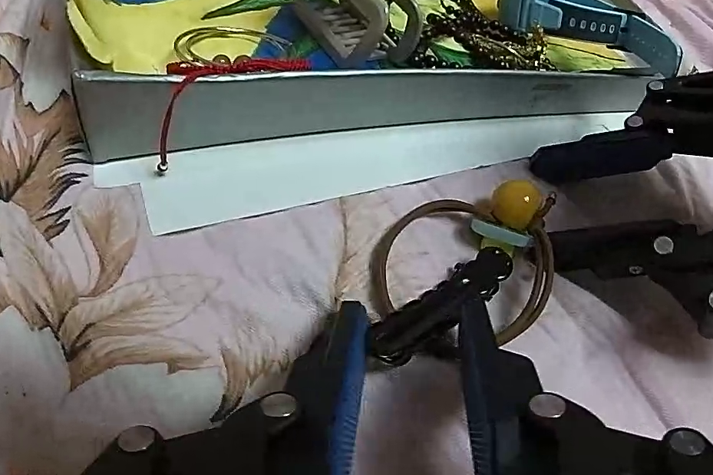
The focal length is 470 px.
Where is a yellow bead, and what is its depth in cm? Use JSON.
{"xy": [518, 199], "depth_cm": 15.7}
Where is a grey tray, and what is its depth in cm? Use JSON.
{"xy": [121, 109], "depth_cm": 11.7}
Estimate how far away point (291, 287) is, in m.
0.126
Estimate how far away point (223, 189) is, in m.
0.139
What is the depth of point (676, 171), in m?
0.239
